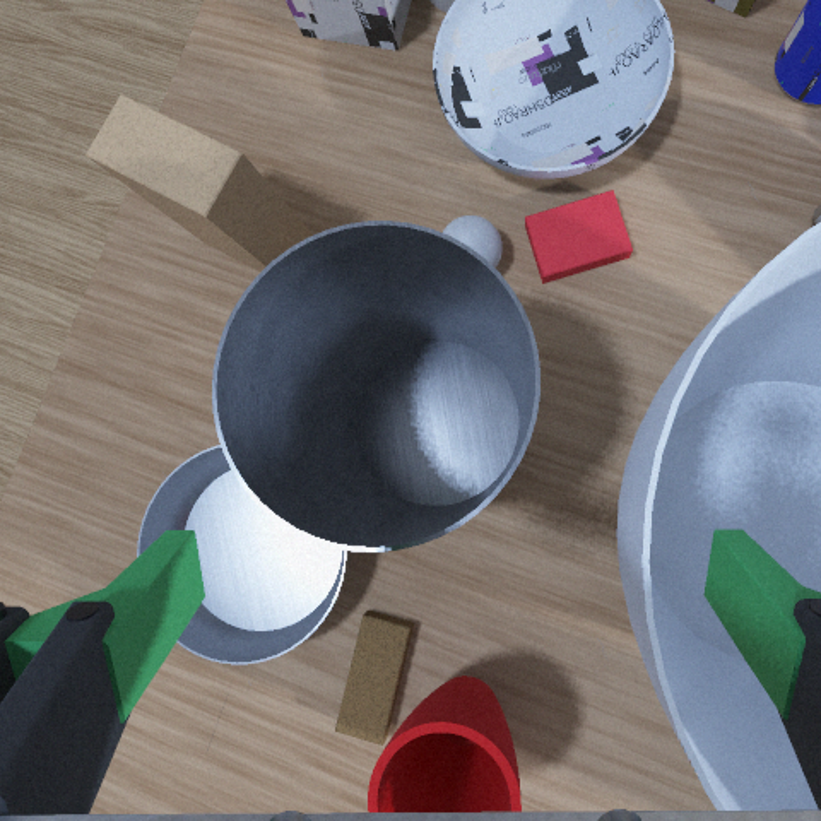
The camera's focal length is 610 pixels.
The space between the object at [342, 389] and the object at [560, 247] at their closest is 2 inches.
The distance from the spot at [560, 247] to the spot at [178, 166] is 9 inches.
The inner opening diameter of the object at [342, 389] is 5 inches.
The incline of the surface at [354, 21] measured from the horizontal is 90°.
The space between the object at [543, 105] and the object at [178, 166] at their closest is 4 inches.
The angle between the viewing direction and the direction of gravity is 12°.
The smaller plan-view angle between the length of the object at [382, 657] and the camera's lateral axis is 76°.
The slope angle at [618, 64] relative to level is 29°.
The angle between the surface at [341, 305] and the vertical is 2°.
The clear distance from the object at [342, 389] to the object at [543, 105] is 4 inches.
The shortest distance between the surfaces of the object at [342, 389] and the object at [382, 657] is 3 inches.
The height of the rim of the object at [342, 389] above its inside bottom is 7 inches.
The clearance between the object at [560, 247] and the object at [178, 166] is 5 inches.
